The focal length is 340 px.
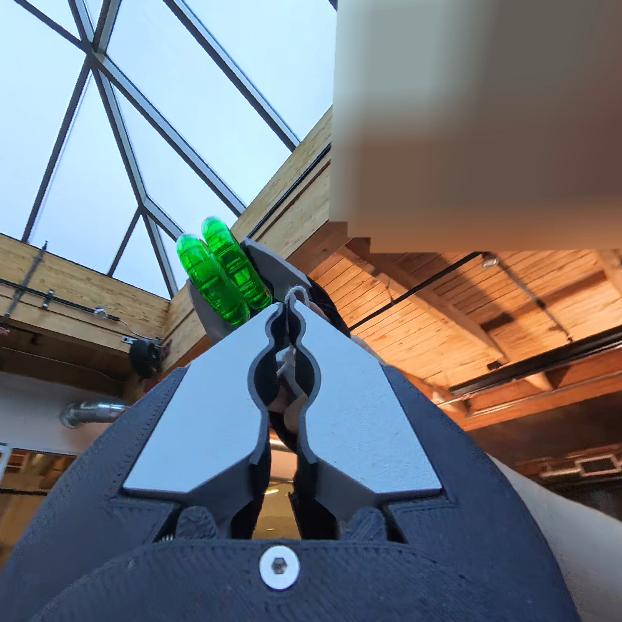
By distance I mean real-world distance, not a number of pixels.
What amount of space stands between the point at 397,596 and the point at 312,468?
0.03 m

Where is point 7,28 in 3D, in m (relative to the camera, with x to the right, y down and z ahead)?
(-2.518, -2.321, 2.788)

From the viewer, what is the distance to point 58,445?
3616mm

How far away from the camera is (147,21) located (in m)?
2.86

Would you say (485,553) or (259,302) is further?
(259,302)

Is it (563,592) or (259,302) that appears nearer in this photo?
(563,592)

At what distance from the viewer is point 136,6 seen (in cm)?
282.3

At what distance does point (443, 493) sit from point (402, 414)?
0.02 meters

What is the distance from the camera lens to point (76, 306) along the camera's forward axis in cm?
327.4

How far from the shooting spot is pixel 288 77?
2.79 metres

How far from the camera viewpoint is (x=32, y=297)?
3.08 meters

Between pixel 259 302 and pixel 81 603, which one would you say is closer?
pixel 81 603

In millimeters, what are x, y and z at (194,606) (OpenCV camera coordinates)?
(-16, 41, 42)

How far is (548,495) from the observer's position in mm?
253

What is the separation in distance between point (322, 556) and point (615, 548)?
0.30 meters

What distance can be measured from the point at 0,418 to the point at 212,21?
14.332 feet

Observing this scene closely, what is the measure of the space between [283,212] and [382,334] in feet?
6.97

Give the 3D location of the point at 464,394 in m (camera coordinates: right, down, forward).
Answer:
(1.988, 1.122, 4.481)

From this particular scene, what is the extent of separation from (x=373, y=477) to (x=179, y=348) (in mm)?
3428

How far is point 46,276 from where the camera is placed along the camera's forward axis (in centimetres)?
327.9

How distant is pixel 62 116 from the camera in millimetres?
3135
